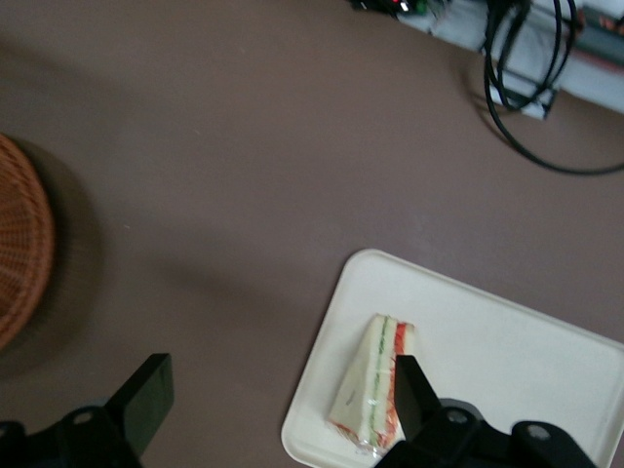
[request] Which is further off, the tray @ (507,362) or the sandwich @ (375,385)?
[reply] The tray is farther.
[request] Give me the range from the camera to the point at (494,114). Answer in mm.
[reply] Maybe 443 mm.
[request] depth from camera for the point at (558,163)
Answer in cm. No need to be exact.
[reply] The depth is 46 cm.
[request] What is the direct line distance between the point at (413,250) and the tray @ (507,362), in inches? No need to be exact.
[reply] About 7 in, straight-line.
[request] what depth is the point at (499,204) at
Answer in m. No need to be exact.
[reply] Estimated at 0.46 m.
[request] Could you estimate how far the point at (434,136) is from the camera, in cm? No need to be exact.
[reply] About 46 cm from the camera.
